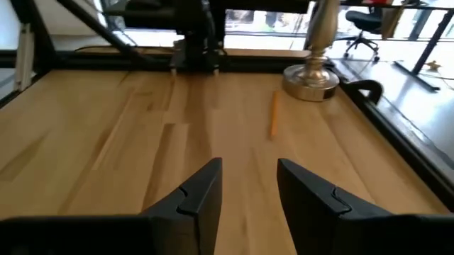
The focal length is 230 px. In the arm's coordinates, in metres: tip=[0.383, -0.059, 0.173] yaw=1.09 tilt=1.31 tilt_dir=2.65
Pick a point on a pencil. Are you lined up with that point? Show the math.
Pencil: at (273, 114)
Where the gripper would land, going straight down: below the image
Error right in the image ~ 0.081 m
Error up in the image ~ 0.311 m
Image right, in the arm's axes = (cos(yaw), sin(yaw)) = (cos(1.09), sin(1.09)) = (0.462, 0.887)
Image up, in the arm's axes = (-sin(yaw), cos(yaw)) = (-0.887, 0.462)
Move = error right * image right + error up * image up = 0.081 * (0.462, 0.887) + 0.311 * (-0.887, 0.462) = (-0.238, 0.216) m
Target = tip + move = (0.383, -0.059) + (-0.238, 0.216) = (0.145, 0.157) m
Length of the move = sqrt((-0.238)**2 + 0.216**2) = 0.321 m
Lined up (within 0.02 m)? 0.321 >= 0.02, so no
